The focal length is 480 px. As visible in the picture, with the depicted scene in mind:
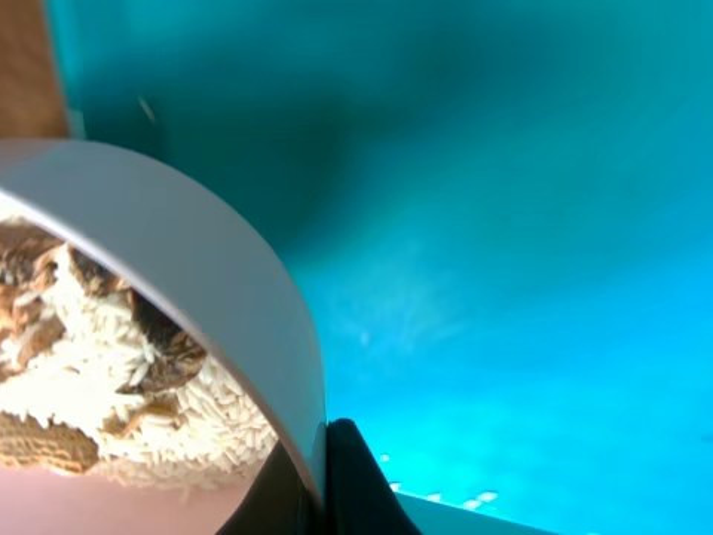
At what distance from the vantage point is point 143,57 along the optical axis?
12.9 centimetres

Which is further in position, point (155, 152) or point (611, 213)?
point (155, 152)

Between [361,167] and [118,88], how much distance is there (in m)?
0.076

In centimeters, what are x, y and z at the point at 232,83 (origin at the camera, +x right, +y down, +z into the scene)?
(-3.4, -4.9, 12.8)

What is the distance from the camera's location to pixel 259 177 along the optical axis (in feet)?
0.459

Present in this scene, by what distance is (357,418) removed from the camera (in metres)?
0.180

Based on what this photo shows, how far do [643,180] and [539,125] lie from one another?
0.028 meters

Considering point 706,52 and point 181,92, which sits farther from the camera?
point 181,92

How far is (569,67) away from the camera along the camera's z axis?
0.358ft

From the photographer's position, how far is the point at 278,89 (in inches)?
4.94

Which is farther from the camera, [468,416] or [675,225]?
[468,416]

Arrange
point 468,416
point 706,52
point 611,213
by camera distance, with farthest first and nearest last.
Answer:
point 468,416 → point 611,213 → point 706,52

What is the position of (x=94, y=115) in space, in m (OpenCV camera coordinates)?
(-0.081, -0.047, 0.142)

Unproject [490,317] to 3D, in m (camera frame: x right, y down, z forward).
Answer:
(0.039, 0.015, 0.145)

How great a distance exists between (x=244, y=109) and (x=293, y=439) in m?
0.095

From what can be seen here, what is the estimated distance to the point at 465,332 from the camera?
0.492 feet

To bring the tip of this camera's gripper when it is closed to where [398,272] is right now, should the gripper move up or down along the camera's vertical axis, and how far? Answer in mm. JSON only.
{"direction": "up", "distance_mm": 32}

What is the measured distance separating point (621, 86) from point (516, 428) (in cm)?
10.9

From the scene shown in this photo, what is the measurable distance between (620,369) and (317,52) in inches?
4.79

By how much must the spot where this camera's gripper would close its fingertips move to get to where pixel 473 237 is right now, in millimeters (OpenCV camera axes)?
(39, -42, 39)

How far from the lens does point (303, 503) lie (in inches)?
2.52

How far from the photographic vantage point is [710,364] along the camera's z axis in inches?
5.41

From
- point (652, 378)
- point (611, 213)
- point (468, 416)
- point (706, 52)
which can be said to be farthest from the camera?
point (468, 416)

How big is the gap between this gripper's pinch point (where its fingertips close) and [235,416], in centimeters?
3.0

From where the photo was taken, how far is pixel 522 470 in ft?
0.569

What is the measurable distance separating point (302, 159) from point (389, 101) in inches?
1.15

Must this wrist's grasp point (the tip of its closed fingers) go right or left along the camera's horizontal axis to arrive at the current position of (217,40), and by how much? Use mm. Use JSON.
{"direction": "left", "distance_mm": 28}
